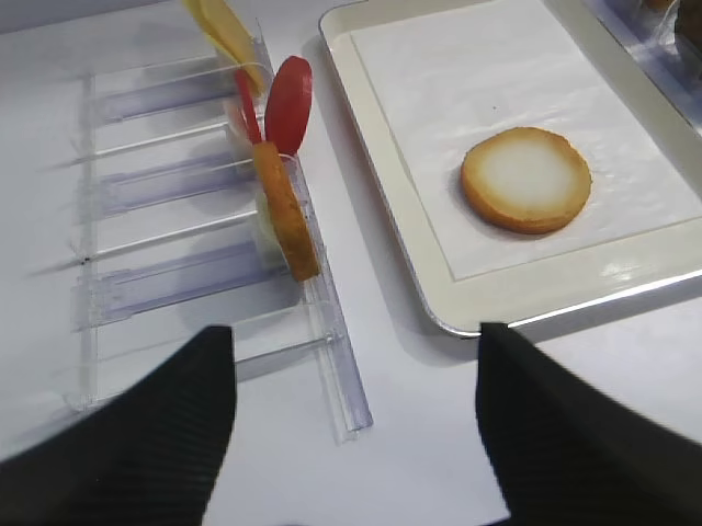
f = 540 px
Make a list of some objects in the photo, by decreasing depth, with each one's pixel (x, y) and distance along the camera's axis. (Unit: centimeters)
1. white paper sheet: [444, 83]; 50.1 cm
2. yellow food slice: [236, 41]; 47.8 cm
3. clear acrylic rack: [172, 238]; 42.5 cm
4. red oval slice: [289, 106]; 41.6 cm
5. round brown patty: [521, 180]; 41.5 cm
6. white tray: [541, 288]; 38.3 cm

